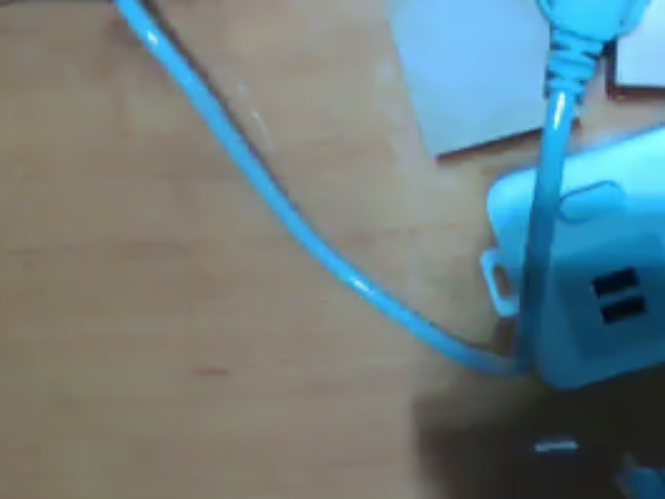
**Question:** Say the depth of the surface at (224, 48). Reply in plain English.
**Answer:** Roughly 35.3 centimetres from the viewpoint.

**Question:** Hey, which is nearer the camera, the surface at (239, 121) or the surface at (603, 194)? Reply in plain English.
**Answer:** The surface at (603, 194) is nearer the lens.

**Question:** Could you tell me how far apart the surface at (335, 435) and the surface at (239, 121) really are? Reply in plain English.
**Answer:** 10.3 centimetres

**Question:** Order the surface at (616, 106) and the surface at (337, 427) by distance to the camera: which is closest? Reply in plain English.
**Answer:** The surface at (616, 106).

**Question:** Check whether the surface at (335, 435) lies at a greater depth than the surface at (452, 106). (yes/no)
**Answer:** Yes

